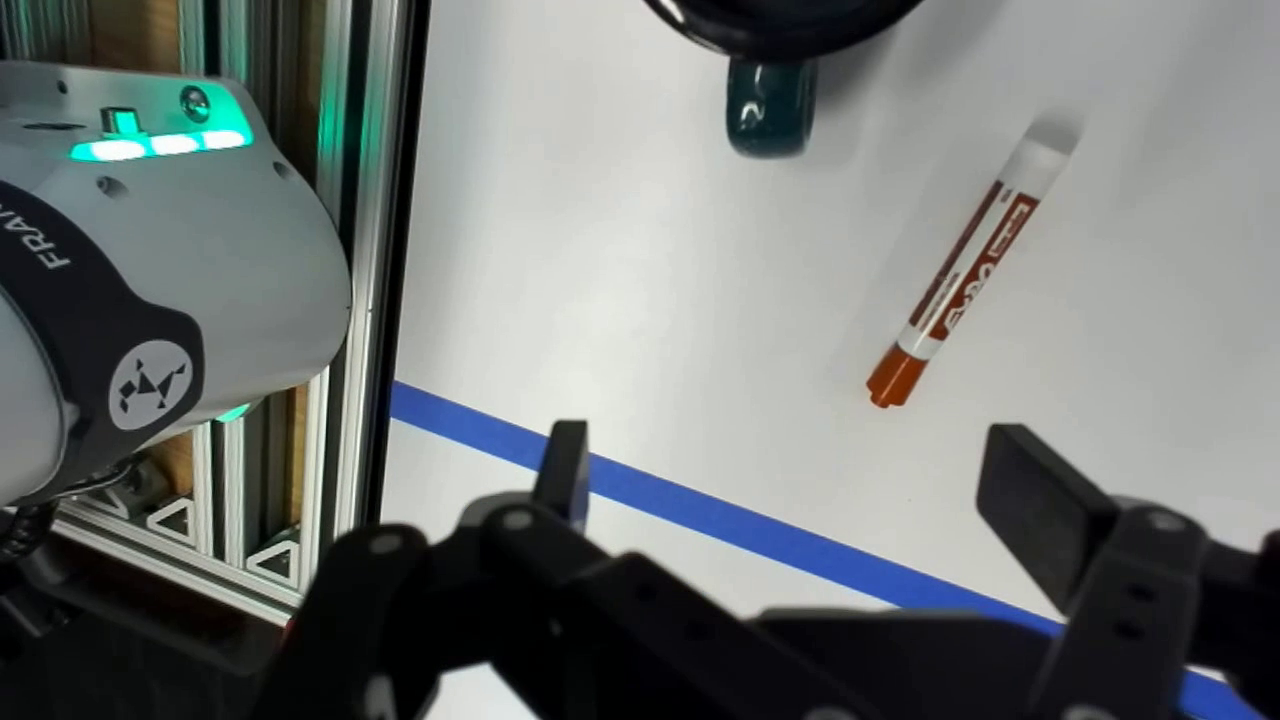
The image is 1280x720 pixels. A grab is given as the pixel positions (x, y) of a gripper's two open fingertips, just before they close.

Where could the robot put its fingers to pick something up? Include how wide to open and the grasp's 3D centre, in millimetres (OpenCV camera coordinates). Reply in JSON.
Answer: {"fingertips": [[912, 261], [995, 305]], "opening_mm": 38, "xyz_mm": [126, -32, 300]}

